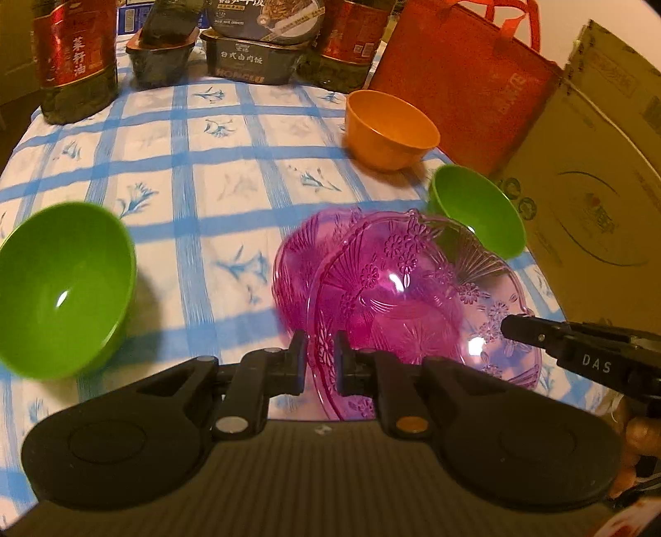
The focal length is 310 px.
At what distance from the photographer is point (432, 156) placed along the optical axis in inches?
20.14

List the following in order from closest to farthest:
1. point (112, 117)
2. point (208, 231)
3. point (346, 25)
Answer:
point (208, 231) → point (112, 117) → point (346, 25)

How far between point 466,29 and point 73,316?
0.666 metres

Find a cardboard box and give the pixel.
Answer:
(595, 165)

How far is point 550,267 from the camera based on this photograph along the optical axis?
16.38 inches

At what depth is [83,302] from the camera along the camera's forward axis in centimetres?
21.0

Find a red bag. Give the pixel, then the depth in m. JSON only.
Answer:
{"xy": [459, 83], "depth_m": 0.443}

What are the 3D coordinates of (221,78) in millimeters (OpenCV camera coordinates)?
(-192, -347, 488)

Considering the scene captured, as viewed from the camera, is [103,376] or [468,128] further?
[468,128]

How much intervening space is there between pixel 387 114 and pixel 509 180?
0.254 meters

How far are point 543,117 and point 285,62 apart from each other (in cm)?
46.2

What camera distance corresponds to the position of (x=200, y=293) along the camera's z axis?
0.865 ft

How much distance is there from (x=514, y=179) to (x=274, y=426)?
1.871 ft

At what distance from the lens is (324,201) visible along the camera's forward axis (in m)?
0.371

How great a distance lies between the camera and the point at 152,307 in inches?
9.55

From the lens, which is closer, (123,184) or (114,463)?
(114,463)

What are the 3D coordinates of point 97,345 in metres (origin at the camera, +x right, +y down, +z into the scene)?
(-0.188, 0.070, 0.200)

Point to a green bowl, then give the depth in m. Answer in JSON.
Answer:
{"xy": [62, 289], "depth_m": 0.205}

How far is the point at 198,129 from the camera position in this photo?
0.387 meters

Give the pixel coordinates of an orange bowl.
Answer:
[388, 128]

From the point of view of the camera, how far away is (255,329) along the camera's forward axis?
0.260m

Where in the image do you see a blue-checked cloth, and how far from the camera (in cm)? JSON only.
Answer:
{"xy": [207, 174], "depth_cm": 34.5}
